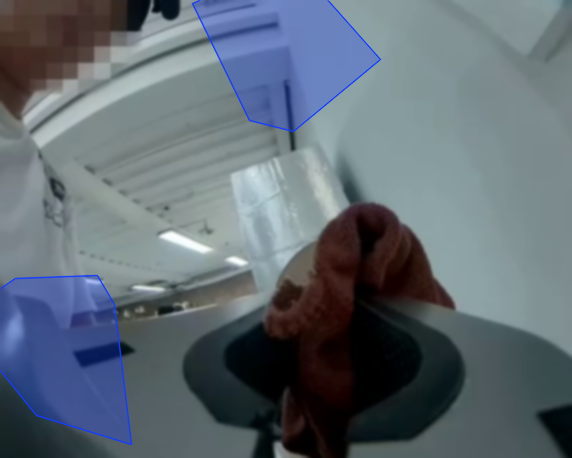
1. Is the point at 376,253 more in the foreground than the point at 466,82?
yes
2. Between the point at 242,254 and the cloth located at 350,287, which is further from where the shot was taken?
the point at 242,254
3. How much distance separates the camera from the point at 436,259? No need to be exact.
386 mm
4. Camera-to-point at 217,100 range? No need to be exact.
1367 mm
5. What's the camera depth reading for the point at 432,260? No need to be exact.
403 mm
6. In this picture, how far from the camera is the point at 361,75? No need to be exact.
400 mm
